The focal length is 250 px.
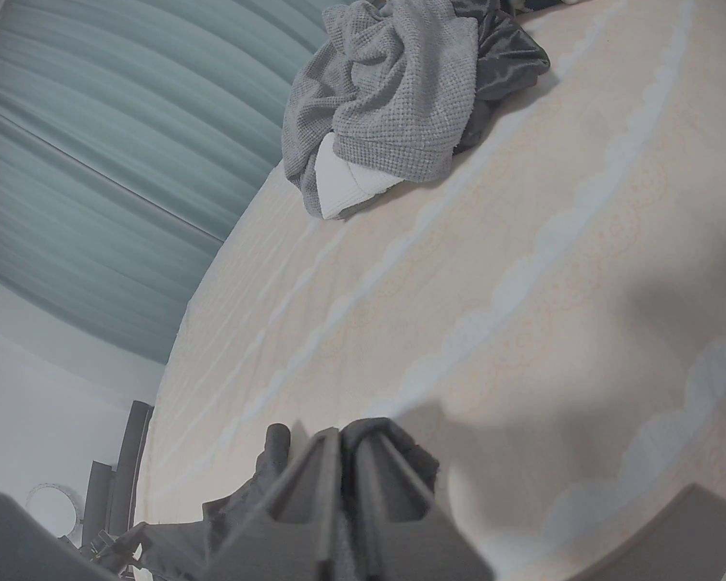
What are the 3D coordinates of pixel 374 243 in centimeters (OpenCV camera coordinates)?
(0.9, -3.4, 17.9)

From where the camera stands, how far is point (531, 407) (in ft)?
0.234

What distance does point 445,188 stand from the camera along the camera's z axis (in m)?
0.151

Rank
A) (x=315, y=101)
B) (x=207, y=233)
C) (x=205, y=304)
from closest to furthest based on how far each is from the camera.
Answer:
(x=315, y=101) → (x=205, y=304) → (x=207, y=233)

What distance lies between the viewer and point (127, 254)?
1279 millimetres

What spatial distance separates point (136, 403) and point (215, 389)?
7.876ft

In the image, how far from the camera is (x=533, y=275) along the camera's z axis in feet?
0.300

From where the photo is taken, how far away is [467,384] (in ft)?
0.300

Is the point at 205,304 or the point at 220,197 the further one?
the point at 220,197

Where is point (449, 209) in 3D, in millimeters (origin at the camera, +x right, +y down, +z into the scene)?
(52, -47, 141)

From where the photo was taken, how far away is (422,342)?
0.115m

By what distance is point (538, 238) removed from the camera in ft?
0.313

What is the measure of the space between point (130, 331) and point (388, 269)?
2.545m

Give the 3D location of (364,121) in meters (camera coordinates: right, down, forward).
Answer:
(0.003, -0.107, 0.142)

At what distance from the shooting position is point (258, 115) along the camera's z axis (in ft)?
3.560

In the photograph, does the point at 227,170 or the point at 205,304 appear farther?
the point at 227,170

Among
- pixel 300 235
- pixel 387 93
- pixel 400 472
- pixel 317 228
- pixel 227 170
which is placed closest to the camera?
pixel 400 472

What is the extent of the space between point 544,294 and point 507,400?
4.2 cm

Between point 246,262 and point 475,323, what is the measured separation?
487 millimetres

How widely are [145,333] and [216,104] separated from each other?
1.917 metres

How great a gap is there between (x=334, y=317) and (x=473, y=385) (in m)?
0.106

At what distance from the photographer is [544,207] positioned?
9.8 centimetres
